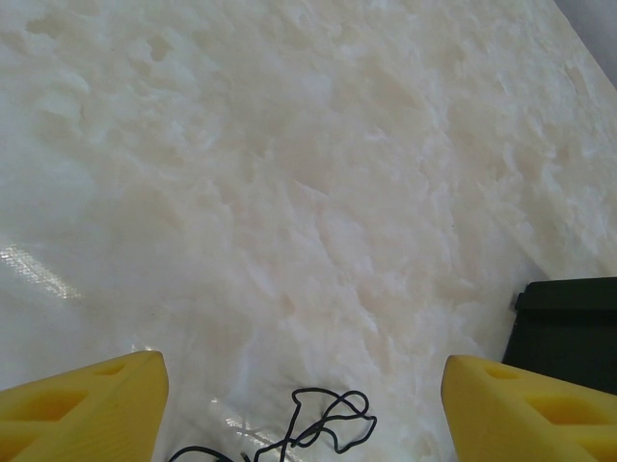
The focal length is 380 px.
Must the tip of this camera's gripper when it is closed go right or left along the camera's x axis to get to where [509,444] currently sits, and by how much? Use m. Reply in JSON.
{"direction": "right", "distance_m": 0.036}

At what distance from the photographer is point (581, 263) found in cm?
32.8

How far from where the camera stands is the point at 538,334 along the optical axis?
0.257 meters

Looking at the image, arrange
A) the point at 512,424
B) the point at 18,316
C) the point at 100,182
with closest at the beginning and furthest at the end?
1. the point at 512,424
2. the point at 18,316
3. the point at 100,182

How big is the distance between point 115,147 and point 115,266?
0.180ft

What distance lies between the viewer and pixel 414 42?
0.280 m

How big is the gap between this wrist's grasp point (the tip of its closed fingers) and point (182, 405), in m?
0.100

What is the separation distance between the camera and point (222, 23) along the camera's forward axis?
0.691 ft

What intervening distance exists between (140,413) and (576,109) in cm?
45.1

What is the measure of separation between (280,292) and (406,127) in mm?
147

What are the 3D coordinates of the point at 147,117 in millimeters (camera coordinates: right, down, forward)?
(-75, -56, 183)

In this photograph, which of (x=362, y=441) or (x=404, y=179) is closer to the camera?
(x=362, y=441)

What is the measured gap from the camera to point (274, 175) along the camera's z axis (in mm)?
208

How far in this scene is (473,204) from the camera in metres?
0.277

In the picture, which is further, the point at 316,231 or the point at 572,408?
the point at 316,231

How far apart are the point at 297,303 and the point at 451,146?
0.557 feet

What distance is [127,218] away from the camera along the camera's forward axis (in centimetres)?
17.1

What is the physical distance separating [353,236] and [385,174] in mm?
50

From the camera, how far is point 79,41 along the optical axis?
17.5cm

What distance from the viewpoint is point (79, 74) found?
17.2cm

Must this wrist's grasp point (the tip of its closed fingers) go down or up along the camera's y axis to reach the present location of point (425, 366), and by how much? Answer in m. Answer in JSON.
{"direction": "down", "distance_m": 0.047}

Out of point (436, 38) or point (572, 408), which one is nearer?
point (572, 408)

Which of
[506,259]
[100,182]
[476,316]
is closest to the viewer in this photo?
[100,182]

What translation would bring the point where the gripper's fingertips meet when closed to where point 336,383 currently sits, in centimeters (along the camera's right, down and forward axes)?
(1.8, 4.6, 10.9)

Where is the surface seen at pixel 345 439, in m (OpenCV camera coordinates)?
(0.023, 0.109, 0.199)

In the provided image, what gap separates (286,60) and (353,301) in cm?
14.8

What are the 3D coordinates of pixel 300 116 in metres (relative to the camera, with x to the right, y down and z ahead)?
(-0.001, -0.069, 0.223)
